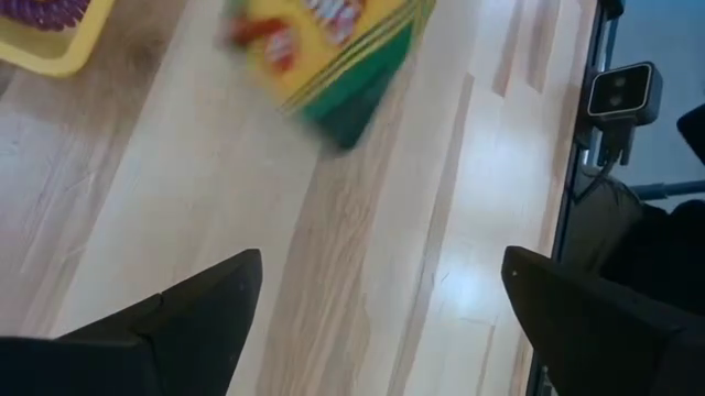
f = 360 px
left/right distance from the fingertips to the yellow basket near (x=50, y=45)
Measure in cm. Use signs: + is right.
-11.9

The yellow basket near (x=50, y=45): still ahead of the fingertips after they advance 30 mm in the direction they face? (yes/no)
yes

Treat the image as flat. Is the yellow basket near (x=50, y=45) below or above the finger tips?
above

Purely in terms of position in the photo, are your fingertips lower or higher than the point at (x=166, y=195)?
lower

